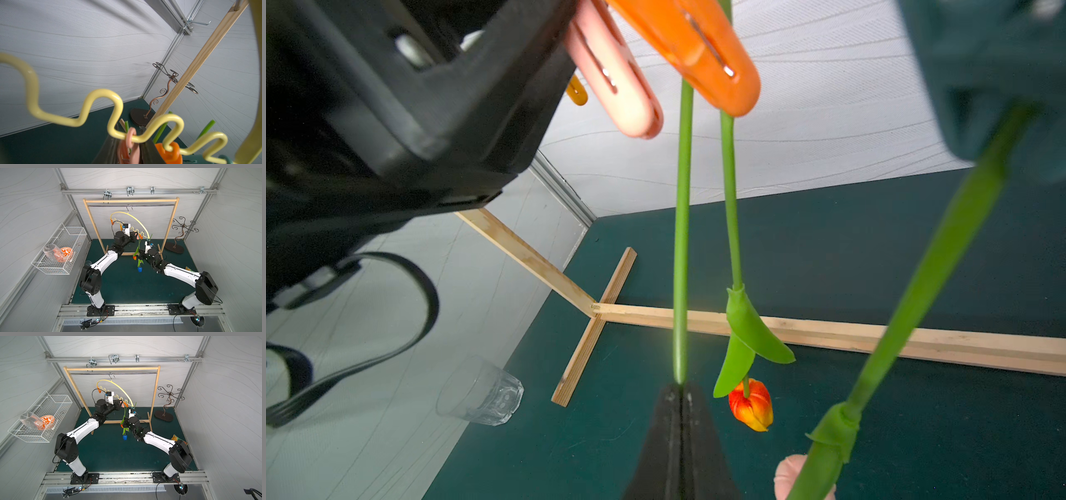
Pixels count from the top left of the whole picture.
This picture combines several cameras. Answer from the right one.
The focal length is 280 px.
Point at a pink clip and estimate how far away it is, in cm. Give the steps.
Location: (616, 82)
Edge pixels: (587, 84), (634, 59)
Size in pixels = sqrt((634 - 587)**2 + (84 - 59)**2) = 53 px
Physical size ~ 1.7 cm
Depth = focal length * physical size / size in pixels = 280 * 1.7 / 53 = 9.0 cm
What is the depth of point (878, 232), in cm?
37.7
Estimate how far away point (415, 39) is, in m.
0.069
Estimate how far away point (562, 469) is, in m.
0.362
